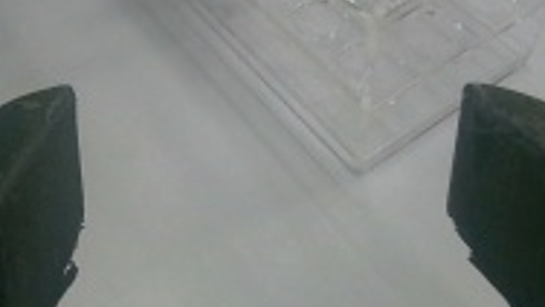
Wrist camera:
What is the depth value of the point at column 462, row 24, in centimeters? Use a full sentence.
From the lens, the point at column 462, row 24 is about 23.7 cm away.
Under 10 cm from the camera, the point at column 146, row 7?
No
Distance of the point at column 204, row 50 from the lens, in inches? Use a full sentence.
The point at column 204, row 50 has a depth from the camera of 9.7 in.
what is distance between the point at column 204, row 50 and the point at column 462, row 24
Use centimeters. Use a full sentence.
From the point at column 204, row 50 to the point at column 462, row 24 it is 9.7 cm.
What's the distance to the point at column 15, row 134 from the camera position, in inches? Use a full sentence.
The camera sees the point at column 15, row 134 at a depth of 3.2 in.
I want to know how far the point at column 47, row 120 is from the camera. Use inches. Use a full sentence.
The depth of the point at column 47, row 120 is 3.4 in.
